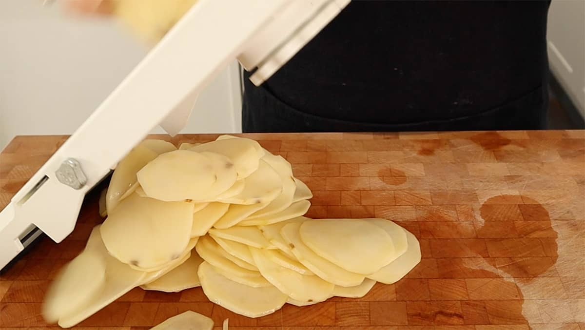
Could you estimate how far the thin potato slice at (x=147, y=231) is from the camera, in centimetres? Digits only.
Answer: 80.4
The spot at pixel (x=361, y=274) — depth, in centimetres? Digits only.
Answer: 81.1
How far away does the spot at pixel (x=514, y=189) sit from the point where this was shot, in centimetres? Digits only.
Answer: 92.2
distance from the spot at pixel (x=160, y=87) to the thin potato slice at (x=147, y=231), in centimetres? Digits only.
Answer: 16.2
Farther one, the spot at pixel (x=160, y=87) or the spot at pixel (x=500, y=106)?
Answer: spot at pixel (x=500, y=106)
